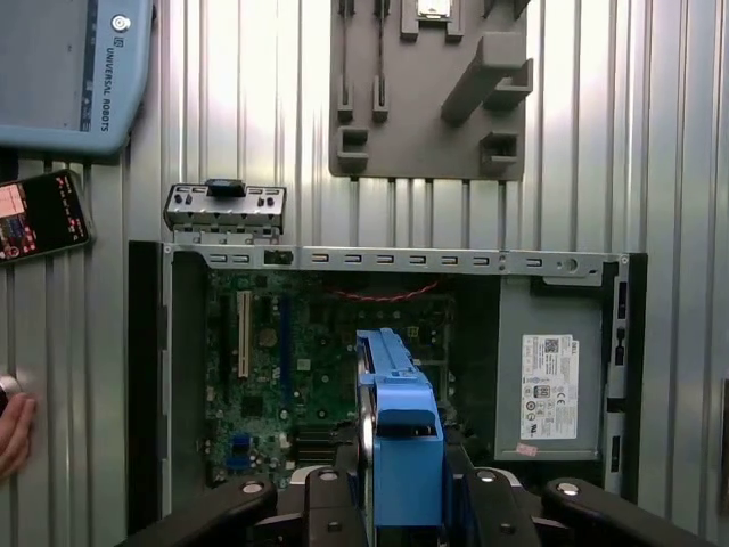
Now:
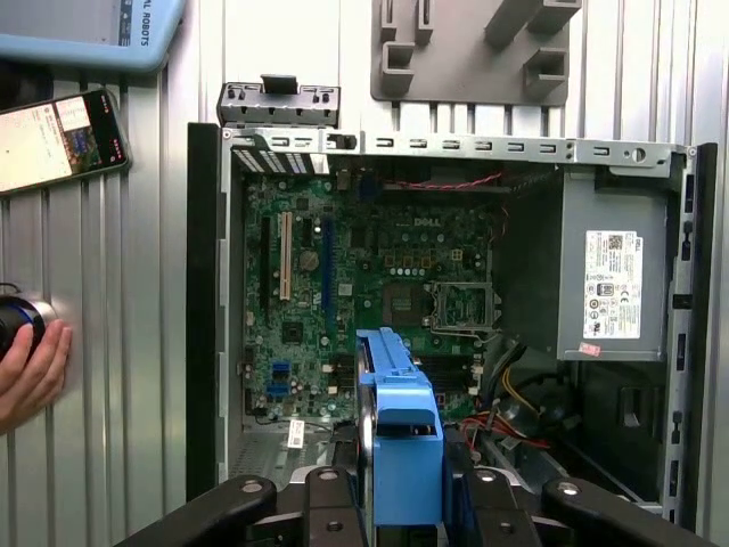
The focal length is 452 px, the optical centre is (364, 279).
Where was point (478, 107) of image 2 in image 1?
[436, 181]
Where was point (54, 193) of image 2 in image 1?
[19, 270]
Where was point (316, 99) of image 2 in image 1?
[260, 203]
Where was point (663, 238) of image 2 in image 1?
[599, 341]
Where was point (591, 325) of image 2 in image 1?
[528, 426]
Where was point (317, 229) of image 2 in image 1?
[275, 307]
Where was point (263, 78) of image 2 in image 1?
[209, 186]
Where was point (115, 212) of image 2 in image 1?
[79, 287]
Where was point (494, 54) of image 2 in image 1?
[451, 129]
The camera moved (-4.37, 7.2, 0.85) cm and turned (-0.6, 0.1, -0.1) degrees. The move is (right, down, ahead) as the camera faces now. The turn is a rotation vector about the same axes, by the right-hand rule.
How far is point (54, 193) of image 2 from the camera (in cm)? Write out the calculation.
Same point in image 1: (19, 270)
Lens distortion: small
Without the rotation = (19, 270) rotated by (0.6, -0.1, 0.1) degrees = (18, 265)
Disparity in y = 265 - 193 = 72 px
Pixels from centre = 265 - 279 = -14 px
Depth = (focal length * move down - pixels from centre * move ahead) / disparity = (452 * 7.2 - (-14) * 0.85) / 72 = (3254.4 - (-11.9)) / 72 = 3266.3 / 72 = 45.4 cm
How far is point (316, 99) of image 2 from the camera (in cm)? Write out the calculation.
Same point in image 1: (260, 203)
Lens distortion: small
Without the rotation = (260, 203) rotated by (0.6, -0.1, 0.1) degrees = (259, 198)
Disparity in y = 198 - 99 = 99 px
Pixels from centre = 198 - 279 = -81 px
Depth = (focal length * move down - pixels from centre * move ahead) / disparity = (452 * 7.2 - (-81) * 0.85) / 99 = (3254.4 - (-68.85)) / 99 = 3323.25 / 99 = 33.6 cm
